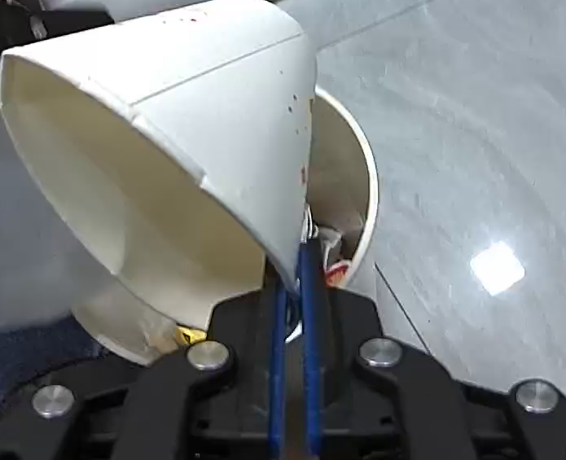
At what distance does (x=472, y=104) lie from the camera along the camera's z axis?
834mm

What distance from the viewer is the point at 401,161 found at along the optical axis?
0.82 m

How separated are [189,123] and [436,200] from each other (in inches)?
28.64

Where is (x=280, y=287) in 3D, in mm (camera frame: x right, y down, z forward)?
(-1, 13, 109)

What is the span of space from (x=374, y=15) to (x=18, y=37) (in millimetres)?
990

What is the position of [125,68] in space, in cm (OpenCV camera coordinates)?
(-3.0, -3.0, 8.9)

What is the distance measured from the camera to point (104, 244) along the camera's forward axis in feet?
0.49

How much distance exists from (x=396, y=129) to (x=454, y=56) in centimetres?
21.0

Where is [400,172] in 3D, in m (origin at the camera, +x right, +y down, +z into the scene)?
(0.192, -0.092, 0.809)

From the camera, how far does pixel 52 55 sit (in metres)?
0.09

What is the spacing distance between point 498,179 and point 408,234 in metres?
0.18

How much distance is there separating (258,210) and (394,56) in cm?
91.2

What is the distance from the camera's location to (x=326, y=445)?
0.07 metres

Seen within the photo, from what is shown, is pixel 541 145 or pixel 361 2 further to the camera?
pixel 361 2

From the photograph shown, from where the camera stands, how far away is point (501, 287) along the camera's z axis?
68.6 cm

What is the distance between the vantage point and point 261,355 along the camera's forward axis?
0.294ft

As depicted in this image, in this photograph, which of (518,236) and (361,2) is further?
(361,2)

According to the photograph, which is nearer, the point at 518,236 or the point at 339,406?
the point at 339,406

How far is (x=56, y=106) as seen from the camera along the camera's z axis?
125 millimetres

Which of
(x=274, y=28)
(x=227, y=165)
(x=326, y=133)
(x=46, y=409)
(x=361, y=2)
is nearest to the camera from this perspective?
(x=46, y=409)

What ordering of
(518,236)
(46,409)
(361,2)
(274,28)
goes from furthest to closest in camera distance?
1. (361,2)
2. (518,236)
3. (274,28)
4. (46,409)

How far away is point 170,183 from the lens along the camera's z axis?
0.15 m

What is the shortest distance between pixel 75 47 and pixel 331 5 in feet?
3.47
